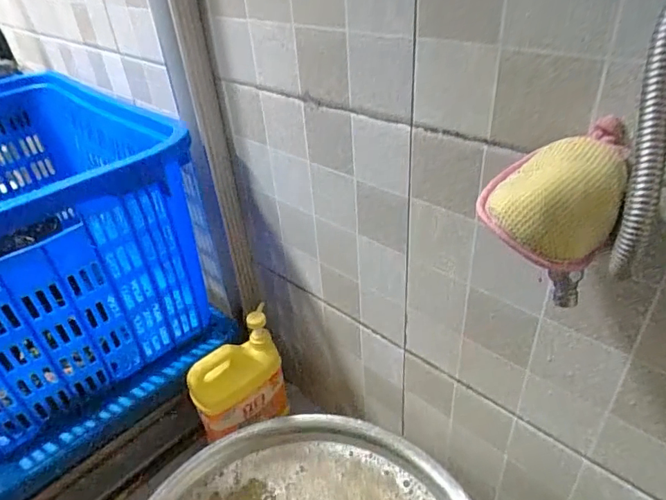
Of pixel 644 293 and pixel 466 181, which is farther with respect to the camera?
pixel 466 181

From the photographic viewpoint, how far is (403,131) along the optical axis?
1.451 feet

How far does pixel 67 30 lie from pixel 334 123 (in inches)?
29.30

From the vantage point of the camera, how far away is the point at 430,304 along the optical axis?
21.38 inches

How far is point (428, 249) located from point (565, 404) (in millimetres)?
202

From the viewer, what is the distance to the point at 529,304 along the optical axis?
435 mm

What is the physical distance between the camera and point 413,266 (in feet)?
1.742

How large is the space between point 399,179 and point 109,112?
574mm

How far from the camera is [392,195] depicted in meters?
0.492

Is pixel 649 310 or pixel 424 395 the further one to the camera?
pixel 424 395

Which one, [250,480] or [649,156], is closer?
[649,156]

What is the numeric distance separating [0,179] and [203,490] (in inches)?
31.80

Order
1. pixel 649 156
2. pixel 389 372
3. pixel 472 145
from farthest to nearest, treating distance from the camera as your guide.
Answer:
pixel 389 372
pixel 472 145
pixel 649 156

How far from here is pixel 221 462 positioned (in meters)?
0.658

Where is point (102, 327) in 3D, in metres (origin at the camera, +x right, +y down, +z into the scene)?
(-0.315, 0.105, 0.637)

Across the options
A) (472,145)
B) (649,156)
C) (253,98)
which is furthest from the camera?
(253,98)

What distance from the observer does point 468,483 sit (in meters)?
0.667

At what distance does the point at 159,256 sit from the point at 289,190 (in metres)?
0.220

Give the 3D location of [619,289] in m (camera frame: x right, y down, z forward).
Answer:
(0.220, 0.030, 0.358)

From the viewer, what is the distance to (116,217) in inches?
23.67

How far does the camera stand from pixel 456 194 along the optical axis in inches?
17.22

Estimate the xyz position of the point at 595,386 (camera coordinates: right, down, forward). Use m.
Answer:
(0.240, 0.125, 0.428)

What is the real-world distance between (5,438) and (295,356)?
0.451 m
